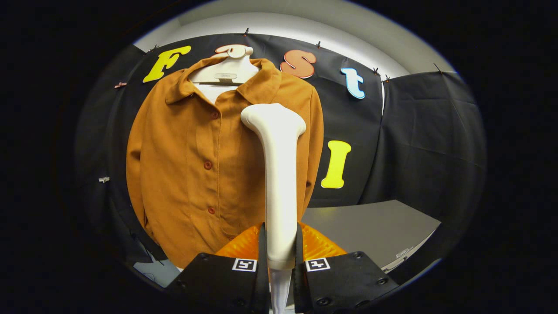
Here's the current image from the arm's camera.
the grey tabletop at column 370, row 231 depth estimate: 29.3 cm
Distance (the brown-orange button-up shirt at column 188, row 165, the grey tabletop at column 370, row 231): 47.1 cm
camera-nearest of the white garment steamer at column 279, row 174 and the brown-orange button-up shirt at column 188, row 165: the white garment steamer
viewer distance to point column 271, row 136: 14.0 cm
distance camera to point column 282, row 264: 9.6 cm
point column 385, row 181 / the white garment steamer at column 279, row 174 distance: 99.0 cm
